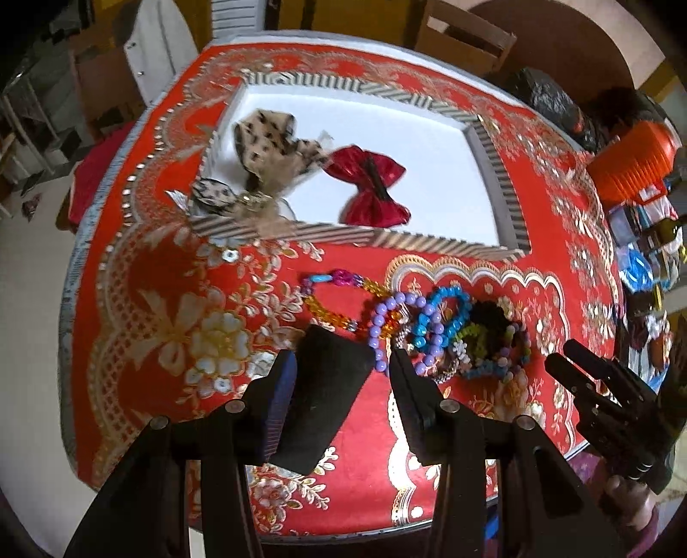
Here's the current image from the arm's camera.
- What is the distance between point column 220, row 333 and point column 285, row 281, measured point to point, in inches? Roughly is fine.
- Close to 3 in.
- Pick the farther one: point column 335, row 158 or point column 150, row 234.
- It would be point column 335, row 158.
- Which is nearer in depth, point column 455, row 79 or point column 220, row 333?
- Point column 220, row 333 is the nearer one.
